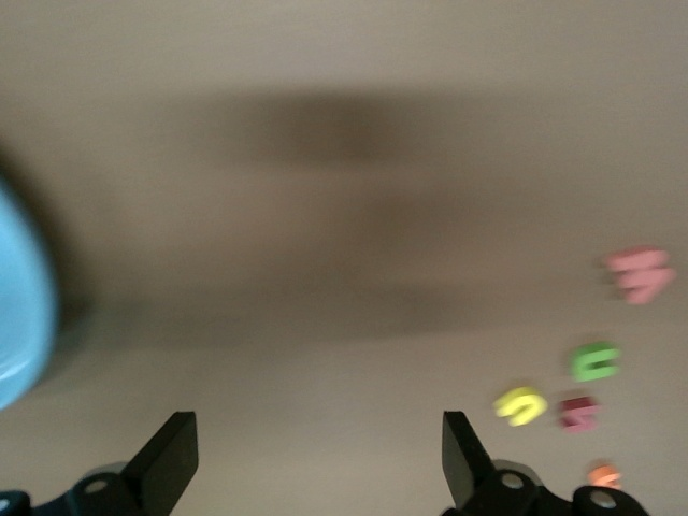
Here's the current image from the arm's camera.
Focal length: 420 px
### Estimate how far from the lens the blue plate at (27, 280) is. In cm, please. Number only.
19.4

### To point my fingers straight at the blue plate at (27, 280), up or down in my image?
up

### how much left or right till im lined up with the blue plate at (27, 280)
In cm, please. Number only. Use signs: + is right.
-14.0

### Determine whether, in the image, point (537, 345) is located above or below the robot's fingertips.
above

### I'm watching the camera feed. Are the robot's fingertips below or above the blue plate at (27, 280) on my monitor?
below

